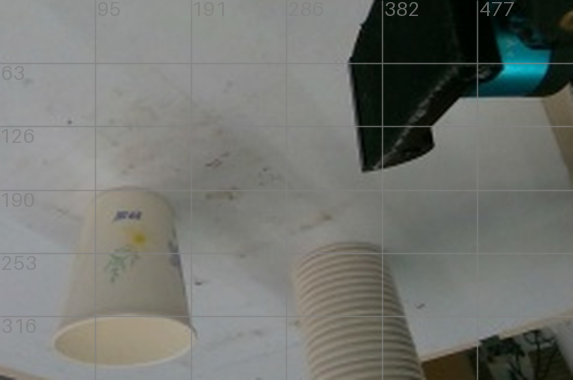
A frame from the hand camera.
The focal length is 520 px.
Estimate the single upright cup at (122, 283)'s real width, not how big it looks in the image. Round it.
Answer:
Around 6 centimeters.
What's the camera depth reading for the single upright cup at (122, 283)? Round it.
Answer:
Around 26 centimeters.
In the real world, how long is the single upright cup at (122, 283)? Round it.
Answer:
Around 10 centimeters.
